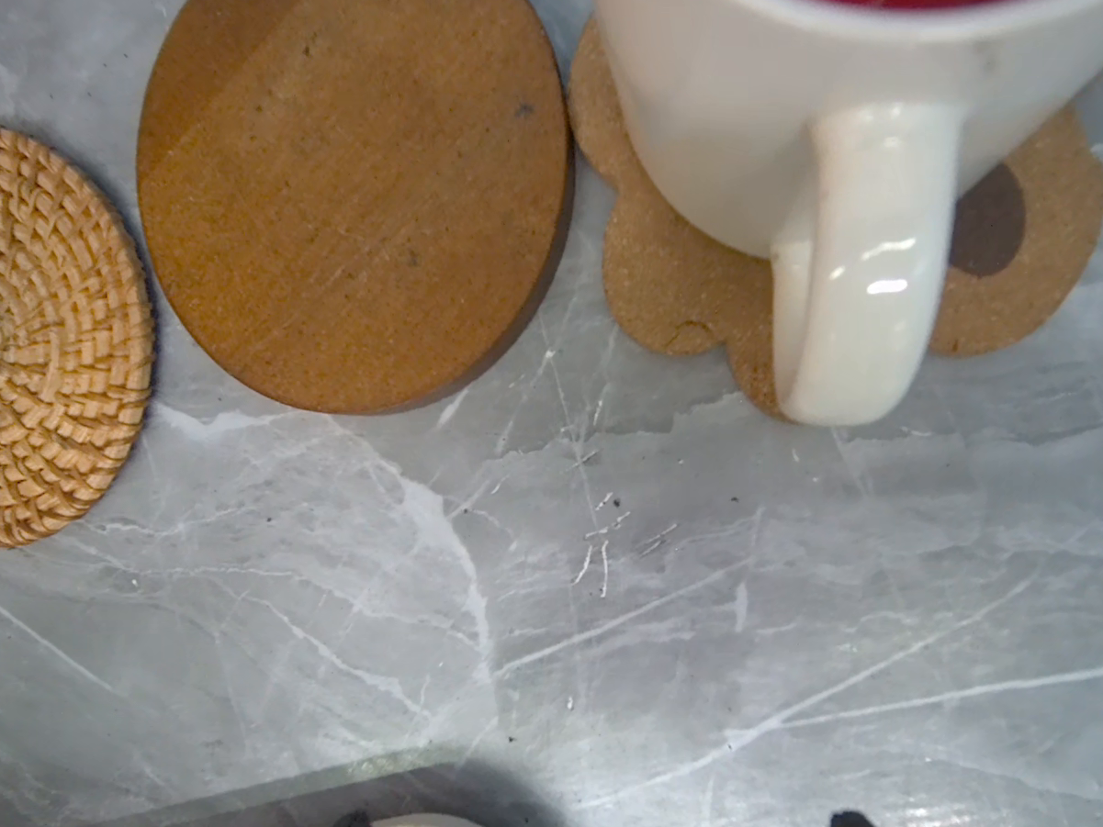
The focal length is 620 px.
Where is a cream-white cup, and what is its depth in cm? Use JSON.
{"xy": [817, 121], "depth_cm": 7.2}
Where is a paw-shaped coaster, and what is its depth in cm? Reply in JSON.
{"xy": [689, 293], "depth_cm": 14.1}
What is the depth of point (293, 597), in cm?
16.8
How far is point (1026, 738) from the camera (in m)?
0.143
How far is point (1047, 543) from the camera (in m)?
0.139
